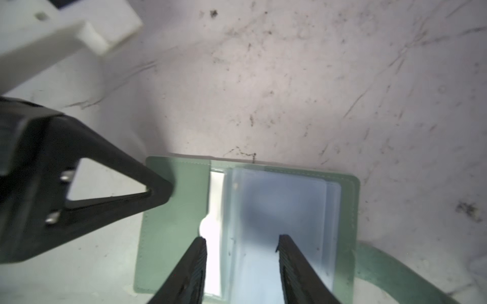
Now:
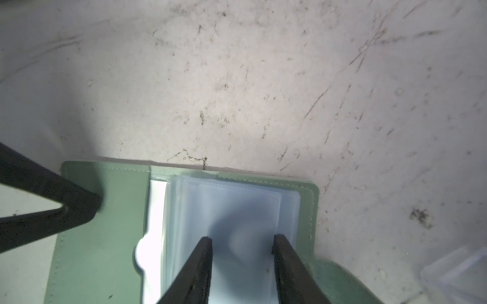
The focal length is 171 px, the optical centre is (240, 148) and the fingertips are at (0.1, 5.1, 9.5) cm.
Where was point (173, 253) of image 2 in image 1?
[230, 231]
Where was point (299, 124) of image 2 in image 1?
[339, 123]
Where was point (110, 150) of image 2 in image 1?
[179, 148]
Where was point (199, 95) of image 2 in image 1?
[249, 101]
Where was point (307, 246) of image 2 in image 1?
[349, 235]
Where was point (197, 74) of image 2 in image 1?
[247, 84]
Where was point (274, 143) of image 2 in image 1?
[315, 140]
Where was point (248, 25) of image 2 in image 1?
[291, 40]
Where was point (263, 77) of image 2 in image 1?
[305, 83]
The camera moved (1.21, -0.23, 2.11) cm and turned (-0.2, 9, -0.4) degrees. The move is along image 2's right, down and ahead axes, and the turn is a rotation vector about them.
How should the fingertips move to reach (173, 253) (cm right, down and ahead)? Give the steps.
Match in image 1: (230, 231)
Lens distortion: small
Corrected for the turn = (230, 231) rotated by (0.2, -9, 0.4) degrees = (202, 232)
Shift in x = 202 - 173 = 29 px
Pixels from centre = 202 - 240 = -38 px
Depth = (focal length * move right - pixels from centre * move ahead) / shift = (171 * 1.21 - (-38) * 2.11) / 29 = (206.91 - (-80.18)) / 29 = 287.09 / 29 = 9.9 cm
Right of the camera: about -3.9 cm
Down from the camera: about 5.7 cm
Offset = (right, down, depth) - fingertips = (-3.9, 5.7, 9.9) - (0.1, 5.1, 9.5) = (-4.0, 0.6, 0.4) cm
Between the fingers? maybe
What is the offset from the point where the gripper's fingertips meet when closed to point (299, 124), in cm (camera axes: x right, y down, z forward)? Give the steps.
Match in image 1: (339, 123)
Lens distortion: small
Corrected for the turn = (339, 123) rotated by (0.2, -9, 0.4) degrees = (306, 125)
Shift in x = 306 - 299 = 7 px, too small to triangulate
Estimated depth: about 9.9 cm
Right of the camera = (x - centre x) * depth / focal length = (299 - 240) * 9.9 / 171 = 3.4 cm
Down from the camera = (y - centre y) * depth / focal length = (124 - 148) * 9.9 / 171 = -1.4 cm
Offset = (right, down, depth) - fingertips = (3.4, -1.4, 9.9) - (0.1, 5.1, 9.5) = (3.3, -6.5, 0.4) cm
Between the fingers? no
